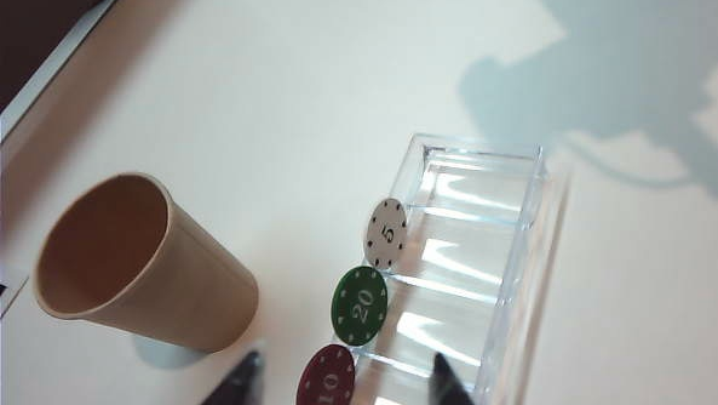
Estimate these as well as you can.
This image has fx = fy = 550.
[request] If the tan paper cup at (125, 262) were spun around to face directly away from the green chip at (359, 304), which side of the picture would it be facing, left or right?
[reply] left
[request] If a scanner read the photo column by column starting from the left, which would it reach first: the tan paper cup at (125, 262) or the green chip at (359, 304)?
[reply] the tan paper cup
